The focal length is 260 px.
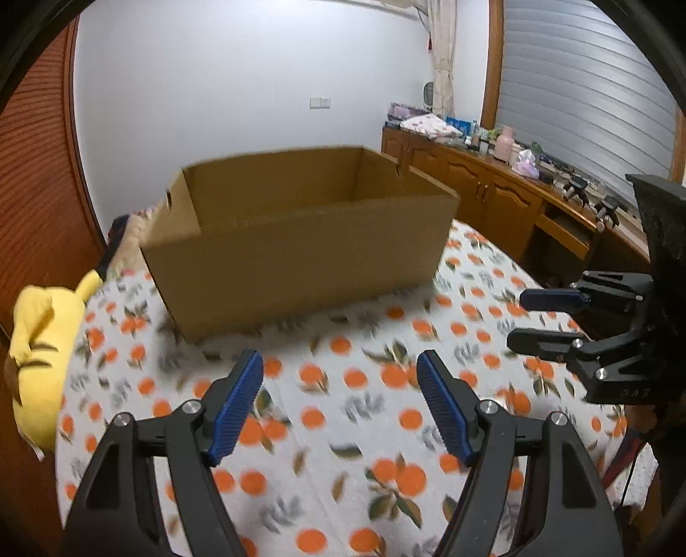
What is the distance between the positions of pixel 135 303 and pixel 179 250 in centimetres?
18.7

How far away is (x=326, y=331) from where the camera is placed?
263mm

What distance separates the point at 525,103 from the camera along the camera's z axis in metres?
1.12

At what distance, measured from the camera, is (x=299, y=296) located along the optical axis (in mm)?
251

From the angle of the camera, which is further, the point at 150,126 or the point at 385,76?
the point at 385,76

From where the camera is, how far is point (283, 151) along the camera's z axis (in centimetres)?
36.3

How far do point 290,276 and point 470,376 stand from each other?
0.20 metres

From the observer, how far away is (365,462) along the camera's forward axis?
165mm

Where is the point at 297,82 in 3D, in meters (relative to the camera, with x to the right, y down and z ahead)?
(-0.322, -1.491, 1.508)

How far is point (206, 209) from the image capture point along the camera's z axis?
36.4 cm

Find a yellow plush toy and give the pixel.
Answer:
[39,351]

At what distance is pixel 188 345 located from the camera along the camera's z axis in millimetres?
233

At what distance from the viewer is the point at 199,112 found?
1366 mm

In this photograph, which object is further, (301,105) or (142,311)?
(301,105)

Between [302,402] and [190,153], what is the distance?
6.585ft

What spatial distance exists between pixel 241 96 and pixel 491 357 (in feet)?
6.69

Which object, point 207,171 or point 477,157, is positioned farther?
point 477,157

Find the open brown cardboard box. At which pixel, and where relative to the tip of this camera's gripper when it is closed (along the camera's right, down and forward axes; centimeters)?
[301,244], offset (-3.2, -6.7, 8.0)

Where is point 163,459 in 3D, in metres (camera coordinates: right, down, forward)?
(-0.144, 0.143, 0.141)
